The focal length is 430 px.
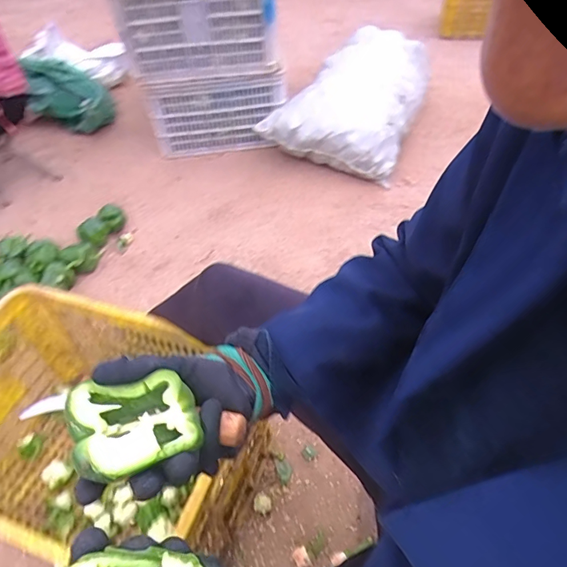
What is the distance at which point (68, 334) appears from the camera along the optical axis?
2.891 ft

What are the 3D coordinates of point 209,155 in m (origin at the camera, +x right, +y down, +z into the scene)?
(-0.283, -0.493, 1.679)

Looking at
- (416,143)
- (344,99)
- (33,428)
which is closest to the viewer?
(33,428)

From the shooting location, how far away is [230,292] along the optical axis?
606 mm

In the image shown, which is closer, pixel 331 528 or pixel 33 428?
pixel 331 528

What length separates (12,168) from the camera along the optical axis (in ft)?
5.253

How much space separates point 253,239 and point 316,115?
47.2 centimetres

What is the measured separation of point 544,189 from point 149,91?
1.570m

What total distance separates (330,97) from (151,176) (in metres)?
0.700

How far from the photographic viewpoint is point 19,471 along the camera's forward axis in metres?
0.828

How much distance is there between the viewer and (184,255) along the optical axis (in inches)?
50.30

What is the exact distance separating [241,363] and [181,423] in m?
0.081

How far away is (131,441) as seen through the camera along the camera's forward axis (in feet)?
1.019

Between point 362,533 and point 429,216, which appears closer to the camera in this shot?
point 429,216

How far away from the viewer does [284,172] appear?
1.588m

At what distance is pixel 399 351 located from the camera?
1.299 feet

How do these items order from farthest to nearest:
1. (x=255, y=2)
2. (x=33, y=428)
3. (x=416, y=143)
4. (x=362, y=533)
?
(x=416, y=143) → (x=255, y=2) → (x=33, y=428) → (x=362, y=533)

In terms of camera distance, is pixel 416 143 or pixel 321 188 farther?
pixel 416 143

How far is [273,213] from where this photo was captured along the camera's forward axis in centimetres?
141.0

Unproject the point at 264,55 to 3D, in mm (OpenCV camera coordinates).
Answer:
(-64, -756, 1456)

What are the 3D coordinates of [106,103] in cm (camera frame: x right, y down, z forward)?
(-77.9, -79.1, 193.2)

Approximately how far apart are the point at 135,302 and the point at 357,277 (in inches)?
33.45

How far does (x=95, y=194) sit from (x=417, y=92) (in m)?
1.243
